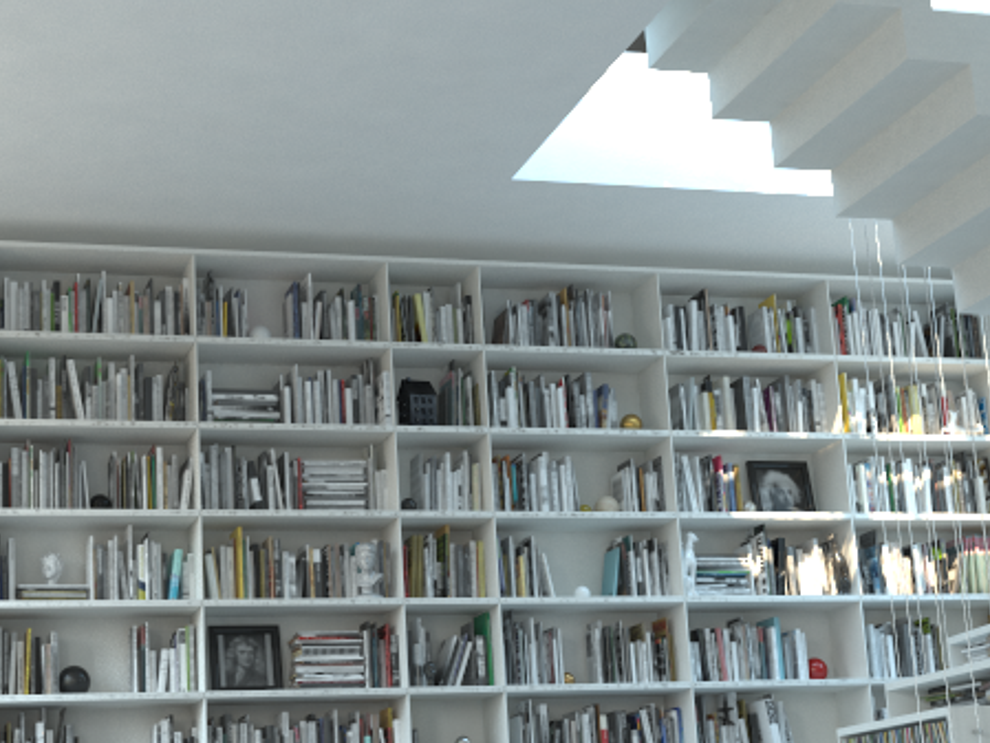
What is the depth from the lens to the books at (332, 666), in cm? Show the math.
Edges: (291, 667), (365, 666)
Physical size across the view ≈ 30.6 cm
Size in pixels = √((365 - 291)² + (667 - 666)²) = 74 px
Focal length ≈ 1960 px
Distance from the camera = focal length × physical size / size in pixels = 1960 × 30.6 / 74 = 810.5 cm
